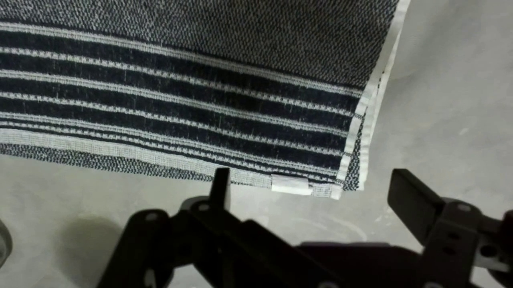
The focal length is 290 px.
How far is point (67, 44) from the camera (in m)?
0.254
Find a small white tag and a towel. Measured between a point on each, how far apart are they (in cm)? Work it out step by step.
Small white tag: pixel (287, 184), depth ~ 29.9 cm
Towel: pixel (170, 88), depth ~ 26.7 cm
Difference across the image ~ 14.3 cm
Depth difference = 29.9 - 26.7 = 3.2 cm
Straight-line distance = sqrt(difference across the image**2 + depth difference**2) = sqrt(14.3**2 + 3.2**2) = 14.7 cm
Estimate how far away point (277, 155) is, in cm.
29.1
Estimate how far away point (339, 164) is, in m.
0.292
